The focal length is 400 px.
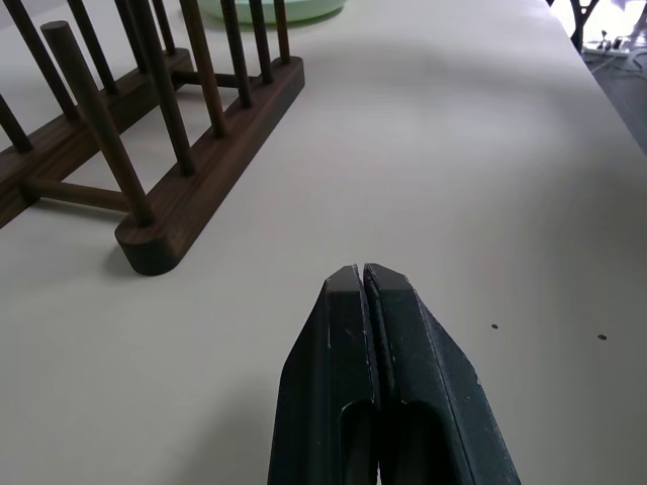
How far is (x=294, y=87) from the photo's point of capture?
30.4 cm

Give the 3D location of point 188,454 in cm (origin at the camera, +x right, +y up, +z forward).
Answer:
(-4.2, -6.5, 12.3)

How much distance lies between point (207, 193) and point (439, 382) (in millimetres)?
171

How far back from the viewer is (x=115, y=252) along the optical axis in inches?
7.67

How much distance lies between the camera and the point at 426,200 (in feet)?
0.698

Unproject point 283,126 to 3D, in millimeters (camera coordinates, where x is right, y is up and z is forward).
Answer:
(-27, 82, 279)

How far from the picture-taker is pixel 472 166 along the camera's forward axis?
9.23 inches

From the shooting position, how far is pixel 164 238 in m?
0.177

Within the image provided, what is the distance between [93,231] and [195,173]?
60 mm

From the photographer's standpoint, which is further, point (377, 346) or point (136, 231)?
point (136, 231)

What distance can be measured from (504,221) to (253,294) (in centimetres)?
12.8

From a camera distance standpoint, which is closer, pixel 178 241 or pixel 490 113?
pixel 178 241

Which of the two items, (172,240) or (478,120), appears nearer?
(172,240)

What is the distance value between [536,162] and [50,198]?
11.02 inches

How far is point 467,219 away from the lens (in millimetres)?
200

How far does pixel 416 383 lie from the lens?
0.061 m

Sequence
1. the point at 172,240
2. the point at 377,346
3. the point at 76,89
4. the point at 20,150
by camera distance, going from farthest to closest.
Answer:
1. the point at 20,150
2. the point at 172,240
3. the point at 76,89
4. the point at 377,346

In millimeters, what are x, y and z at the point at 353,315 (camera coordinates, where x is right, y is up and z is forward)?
(6, -13, 73)

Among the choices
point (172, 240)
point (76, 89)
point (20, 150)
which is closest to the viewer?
point (76, 89)

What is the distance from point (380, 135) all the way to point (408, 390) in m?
0.225

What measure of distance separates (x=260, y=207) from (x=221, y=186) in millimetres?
25

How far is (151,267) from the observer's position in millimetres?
179

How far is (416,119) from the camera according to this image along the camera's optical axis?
0.277 metres
